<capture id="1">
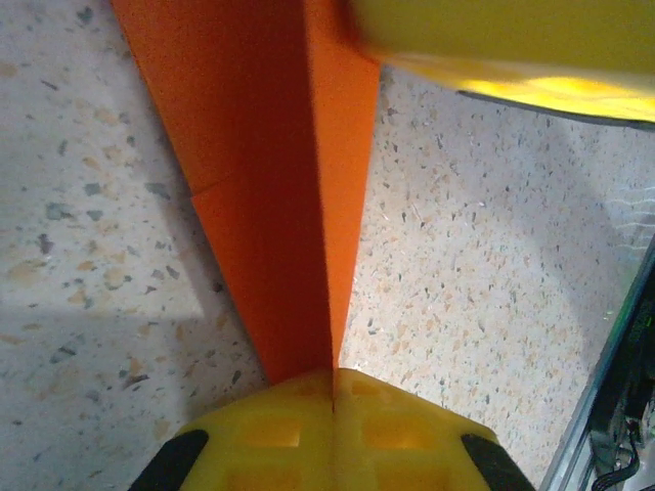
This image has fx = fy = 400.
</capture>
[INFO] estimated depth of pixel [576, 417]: 22.1 centimeters.
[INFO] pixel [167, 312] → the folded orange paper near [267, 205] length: 2.7 centimeters.
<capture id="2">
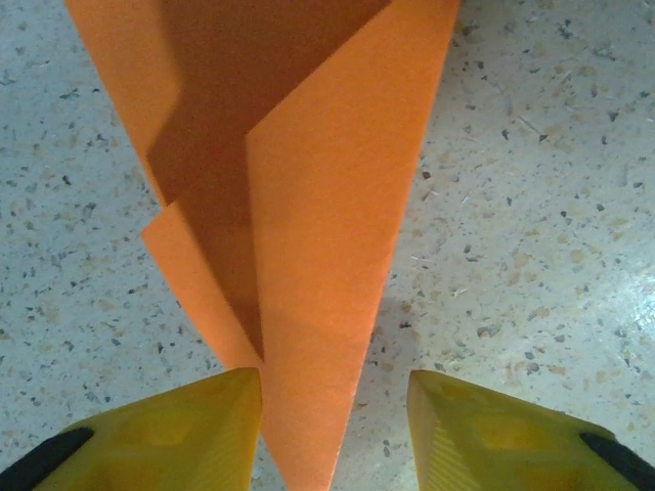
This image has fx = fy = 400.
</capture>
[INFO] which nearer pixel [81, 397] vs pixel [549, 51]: Pixel [549, 51].
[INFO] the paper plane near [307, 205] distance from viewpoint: 10.8 centimeters.
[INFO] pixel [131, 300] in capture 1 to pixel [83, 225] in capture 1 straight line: 1.4 centimeters.
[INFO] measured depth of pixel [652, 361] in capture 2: 9.9 centimeters.
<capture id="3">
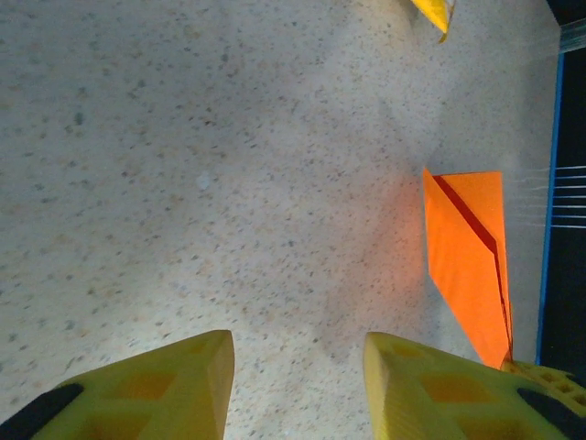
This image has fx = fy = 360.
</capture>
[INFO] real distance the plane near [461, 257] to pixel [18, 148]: 29.8 centimeters.
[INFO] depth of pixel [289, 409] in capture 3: 23.9 centimeters.
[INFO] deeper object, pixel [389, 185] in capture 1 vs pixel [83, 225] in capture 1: Pixel [389, 185] in capture 1.
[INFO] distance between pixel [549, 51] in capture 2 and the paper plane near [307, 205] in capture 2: 7.2 centimeters.
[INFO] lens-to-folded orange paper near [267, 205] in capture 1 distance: 7.6 centimeters.
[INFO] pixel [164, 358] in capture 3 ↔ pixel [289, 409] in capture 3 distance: 19.4 centimeters.
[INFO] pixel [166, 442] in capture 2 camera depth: 7.3 centimeters.
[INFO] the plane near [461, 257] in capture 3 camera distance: 29.3 centimeters.
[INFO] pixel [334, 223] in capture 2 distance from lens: 10.8 centimeters.
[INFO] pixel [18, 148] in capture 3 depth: 14.1 centimeters.
